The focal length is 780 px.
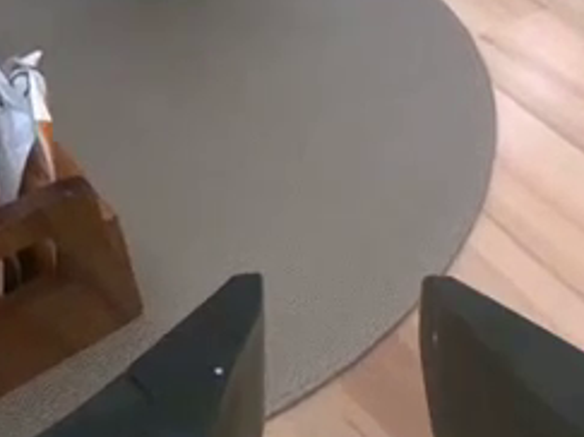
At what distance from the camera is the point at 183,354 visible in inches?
3.10

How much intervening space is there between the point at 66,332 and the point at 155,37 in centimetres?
18.4

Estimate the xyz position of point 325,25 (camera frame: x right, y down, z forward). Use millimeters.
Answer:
(17, -97, 388)

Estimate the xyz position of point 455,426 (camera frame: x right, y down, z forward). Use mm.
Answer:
(19, 24, 94)

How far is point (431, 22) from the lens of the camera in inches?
15.22

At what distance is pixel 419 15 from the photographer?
1.286ft

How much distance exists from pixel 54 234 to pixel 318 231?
10.3 cm

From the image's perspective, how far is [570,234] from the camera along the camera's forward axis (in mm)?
290

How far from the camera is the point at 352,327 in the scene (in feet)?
0.868

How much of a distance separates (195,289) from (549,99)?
17.9 cm

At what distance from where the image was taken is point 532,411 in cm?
7.4

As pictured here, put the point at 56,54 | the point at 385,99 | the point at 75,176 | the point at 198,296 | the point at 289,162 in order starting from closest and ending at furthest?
the point at 75,176 → the point at 198,296 → the point at 289,162 → the point at 385,99 → the point at 56,54

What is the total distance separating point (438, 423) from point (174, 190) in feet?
0.738

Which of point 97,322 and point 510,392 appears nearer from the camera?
point 510,392

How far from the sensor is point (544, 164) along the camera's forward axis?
31.5 cm

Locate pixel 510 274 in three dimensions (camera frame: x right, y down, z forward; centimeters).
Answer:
(7.7, 2.0, 27.9)

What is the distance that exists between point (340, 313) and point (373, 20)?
0.181 meters

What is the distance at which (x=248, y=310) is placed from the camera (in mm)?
92

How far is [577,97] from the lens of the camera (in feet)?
1.130

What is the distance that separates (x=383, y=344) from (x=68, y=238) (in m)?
0.107

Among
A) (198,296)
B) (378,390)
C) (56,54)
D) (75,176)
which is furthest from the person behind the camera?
(56,54)

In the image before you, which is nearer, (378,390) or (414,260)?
(378,390)

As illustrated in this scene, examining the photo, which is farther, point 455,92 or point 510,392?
point 455,92
